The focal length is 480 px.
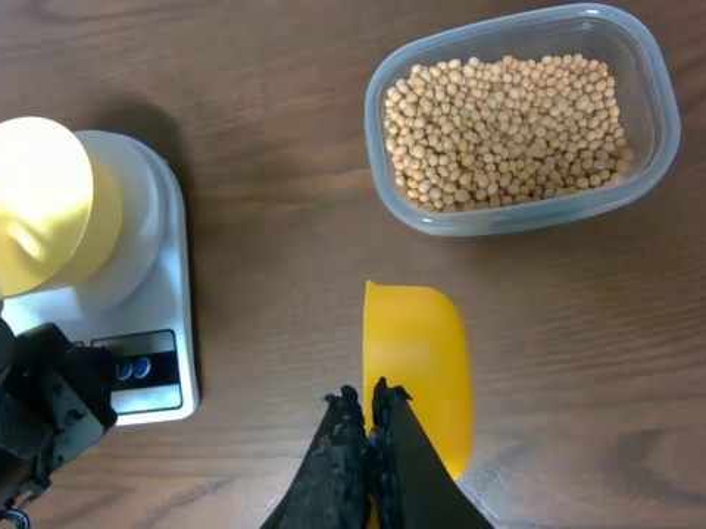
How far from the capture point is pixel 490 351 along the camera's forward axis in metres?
0.31

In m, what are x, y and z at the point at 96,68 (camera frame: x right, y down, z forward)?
(-0.224, -0.171, 0.412)

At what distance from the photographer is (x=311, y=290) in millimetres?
339

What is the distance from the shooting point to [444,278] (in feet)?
1.06

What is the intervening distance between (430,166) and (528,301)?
11.4 cm

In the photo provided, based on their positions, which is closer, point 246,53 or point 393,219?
point 393,219

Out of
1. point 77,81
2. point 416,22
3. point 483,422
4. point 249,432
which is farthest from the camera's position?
point 77,81

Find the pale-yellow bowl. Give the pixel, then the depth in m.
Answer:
(22, 199), 0.340 m

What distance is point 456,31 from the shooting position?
27.4 centimetres

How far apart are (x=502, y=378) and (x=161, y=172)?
278mm

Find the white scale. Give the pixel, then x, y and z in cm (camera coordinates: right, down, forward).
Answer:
(161, 279), at (-13.6, 1.1, 33.7)

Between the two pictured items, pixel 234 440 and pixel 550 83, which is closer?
pixel 550 83

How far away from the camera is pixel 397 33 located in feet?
1.19

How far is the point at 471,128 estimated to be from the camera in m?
0.28

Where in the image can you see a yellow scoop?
[416, 353]

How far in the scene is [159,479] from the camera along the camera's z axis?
337 mm

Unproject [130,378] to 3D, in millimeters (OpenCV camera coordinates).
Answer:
(-157, 80, 335)

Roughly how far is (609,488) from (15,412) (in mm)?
319

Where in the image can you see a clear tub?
[653,134]

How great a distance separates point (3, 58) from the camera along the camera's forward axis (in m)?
0.44

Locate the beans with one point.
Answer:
[506, 124]

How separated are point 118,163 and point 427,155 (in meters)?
0.22
